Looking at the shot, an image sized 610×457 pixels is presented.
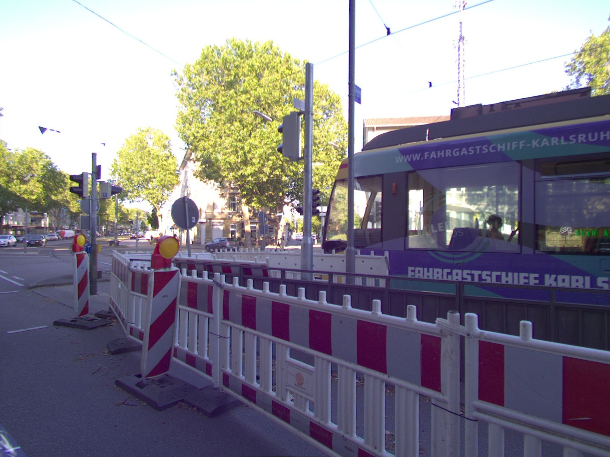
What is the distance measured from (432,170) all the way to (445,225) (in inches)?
33.5

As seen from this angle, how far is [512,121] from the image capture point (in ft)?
18.6

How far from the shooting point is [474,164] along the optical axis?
225 inches

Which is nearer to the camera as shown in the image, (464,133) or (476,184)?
(476,184)

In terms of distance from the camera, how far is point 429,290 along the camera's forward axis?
5.99m

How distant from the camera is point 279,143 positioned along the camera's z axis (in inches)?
201

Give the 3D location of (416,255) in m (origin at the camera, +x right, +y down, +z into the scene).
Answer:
(1.75, 0.41, 6.11)

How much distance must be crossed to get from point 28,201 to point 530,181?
74.6 meters

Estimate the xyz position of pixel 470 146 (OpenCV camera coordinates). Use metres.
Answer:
(2.43, -1.18, 5.75)

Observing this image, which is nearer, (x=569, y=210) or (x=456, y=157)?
(x=569, y=210)

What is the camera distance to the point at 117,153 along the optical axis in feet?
196

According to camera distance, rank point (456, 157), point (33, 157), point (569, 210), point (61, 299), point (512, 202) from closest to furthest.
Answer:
point (569, 210) < point (512, 202) < point (456, 157) < point (61, 299) < point (33, 157)

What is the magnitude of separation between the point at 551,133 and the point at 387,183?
7.56 ft

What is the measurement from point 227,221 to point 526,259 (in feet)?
162

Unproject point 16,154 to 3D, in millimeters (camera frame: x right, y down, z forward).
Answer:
(-48698, -12118, 61439)

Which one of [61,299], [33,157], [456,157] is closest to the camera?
[456,157]

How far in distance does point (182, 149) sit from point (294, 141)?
34.9 metres

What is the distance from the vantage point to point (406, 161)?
626 centimetres

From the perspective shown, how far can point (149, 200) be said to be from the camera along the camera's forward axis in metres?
57.5

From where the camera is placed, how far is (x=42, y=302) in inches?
309

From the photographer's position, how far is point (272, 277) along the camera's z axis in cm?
495

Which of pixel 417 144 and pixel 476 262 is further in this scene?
pixel 417 144

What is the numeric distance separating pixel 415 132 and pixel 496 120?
46.2 inches
